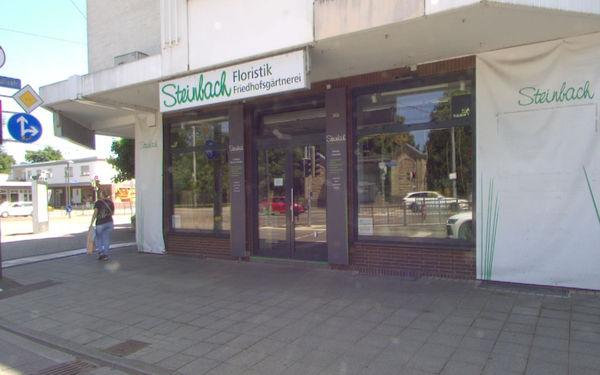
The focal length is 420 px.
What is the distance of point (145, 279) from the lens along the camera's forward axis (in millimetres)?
7581

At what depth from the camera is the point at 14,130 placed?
858 centimetres

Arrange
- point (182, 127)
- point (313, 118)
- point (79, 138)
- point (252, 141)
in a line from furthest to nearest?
point (79, 138)
point (182, 127)
point (313, 118)
point (252, 141)

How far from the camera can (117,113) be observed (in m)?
10.5

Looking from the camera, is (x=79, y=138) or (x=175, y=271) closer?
(x=175, y=271)

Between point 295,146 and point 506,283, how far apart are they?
429 cm

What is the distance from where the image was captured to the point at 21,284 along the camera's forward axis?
7.87 meters

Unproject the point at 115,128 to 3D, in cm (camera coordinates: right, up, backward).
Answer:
(-490, 151, -1160)

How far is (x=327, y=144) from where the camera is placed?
745 cm

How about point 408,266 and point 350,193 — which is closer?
point 408,266

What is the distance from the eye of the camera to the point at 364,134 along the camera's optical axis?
7.31 m

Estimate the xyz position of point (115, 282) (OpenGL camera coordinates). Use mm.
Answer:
(-3185, -1583, -7410)

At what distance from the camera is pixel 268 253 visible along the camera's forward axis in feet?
27.6

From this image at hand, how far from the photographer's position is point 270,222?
8458 millimetres

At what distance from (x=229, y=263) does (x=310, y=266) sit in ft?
6.03

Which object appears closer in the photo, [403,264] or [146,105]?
[403,264]

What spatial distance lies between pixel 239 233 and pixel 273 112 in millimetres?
2442

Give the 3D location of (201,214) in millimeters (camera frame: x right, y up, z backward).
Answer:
(-2323, -615, -10134)

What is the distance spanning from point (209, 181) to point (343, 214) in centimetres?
389

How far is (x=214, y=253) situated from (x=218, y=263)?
0.63 meters

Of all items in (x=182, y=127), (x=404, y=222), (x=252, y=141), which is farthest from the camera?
(x=182, y=127)

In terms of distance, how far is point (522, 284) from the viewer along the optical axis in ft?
18.9

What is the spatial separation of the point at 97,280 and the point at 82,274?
0.85 m
